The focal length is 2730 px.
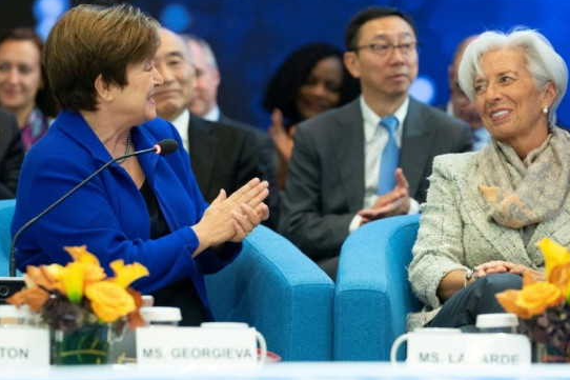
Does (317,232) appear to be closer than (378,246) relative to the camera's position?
No

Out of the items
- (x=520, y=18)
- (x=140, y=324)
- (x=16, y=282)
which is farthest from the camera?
(x=520, y=18)

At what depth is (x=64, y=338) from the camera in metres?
5.12

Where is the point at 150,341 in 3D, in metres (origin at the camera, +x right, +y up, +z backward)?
(-0.25, -0.28, -5.10)

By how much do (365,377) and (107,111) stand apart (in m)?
3.42

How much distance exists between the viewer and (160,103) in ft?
36.7

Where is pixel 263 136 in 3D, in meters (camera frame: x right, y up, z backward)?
(-0.09, 0.23, -11.66)

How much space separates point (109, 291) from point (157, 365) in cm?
18

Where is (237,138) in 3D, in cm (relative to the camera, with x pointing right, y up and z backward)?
(-19, 21, -1110)

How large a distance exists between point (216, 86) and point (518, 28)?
5117 millimetres

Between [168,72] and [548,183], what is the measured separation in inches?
146

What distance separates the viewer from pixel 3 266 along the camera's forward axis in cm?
772

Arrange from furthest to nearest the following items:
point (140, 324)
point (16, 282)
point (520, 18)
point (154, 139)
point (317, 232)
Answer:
point (520, 18)
point (317, 232)
point (154, 139)
point (16, 282)
point (140, 324)

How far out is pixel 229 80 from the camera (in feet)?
45.6

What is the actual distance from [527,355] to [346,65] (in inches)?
262

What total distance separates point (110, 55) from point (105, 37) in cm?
5

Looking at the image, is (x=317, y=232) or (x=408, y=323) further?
(x=317, y=232)

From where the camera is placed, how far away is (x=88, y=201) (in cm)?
682

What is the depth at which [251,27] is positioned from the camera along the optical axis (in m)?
13.8

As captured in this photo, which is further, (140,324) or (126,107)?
(126,107)

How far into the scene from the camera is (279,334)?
7466mm

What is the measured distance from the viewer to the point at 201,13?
44.9 ft

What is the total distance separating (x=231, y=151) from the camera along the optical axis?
11.0 m
